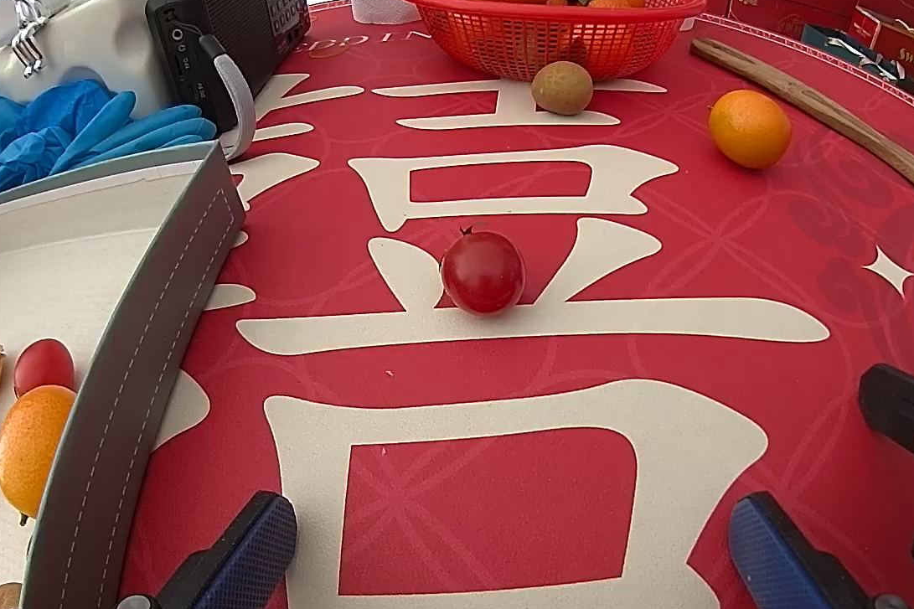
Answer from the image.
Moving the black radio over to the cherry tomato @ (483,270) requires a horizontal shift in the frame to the right.
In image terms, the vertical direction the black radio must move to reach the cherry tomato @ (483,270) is down.
